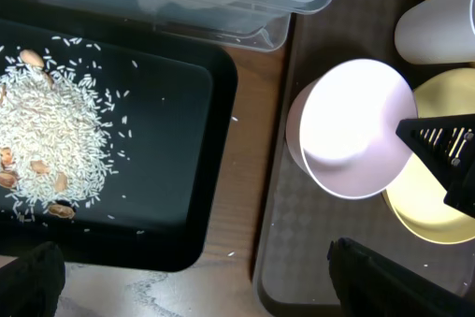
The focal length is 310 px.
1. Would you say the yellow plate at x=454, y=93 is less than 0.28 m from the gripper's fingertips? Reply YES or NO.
NO
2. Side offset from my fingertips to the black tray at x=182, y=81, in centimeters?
left by 1 cm
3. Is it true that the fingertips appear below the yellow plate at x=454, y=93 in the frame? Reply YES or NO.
YES
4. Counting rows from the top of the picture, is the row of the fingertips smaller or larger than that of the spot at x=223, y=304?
smaller
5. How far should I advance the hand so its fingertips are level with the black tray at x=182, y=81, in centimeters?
20 cm
